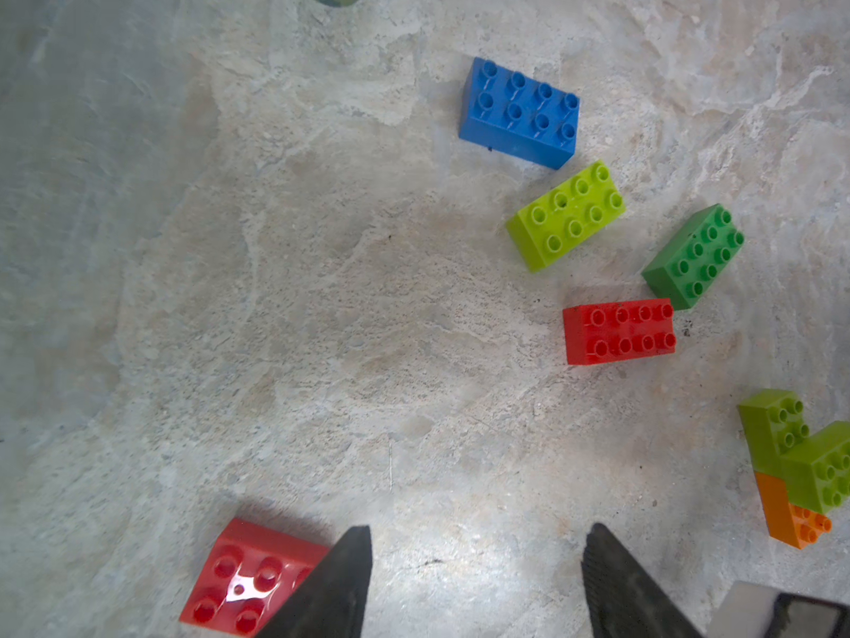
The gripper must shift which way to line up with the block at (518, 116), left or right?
right

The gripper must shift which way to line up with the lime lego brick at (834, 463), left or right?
right

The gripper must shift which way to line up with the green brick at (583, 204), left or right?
right

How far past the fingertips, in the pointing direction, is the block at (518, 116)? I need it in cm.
About 15.0 cm.

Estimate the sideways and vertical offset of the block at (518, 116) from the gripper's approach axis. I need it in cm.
Go 2.1 cm to the right and 9.9 cm up.

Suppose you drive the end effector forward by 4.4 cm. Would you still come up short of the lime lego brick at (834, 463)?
Yep

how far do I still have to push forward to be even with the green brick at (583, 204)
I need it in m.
That'd be 0.143 m.

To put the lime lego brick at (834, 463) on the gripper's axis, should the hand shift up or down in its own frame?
Shift down.

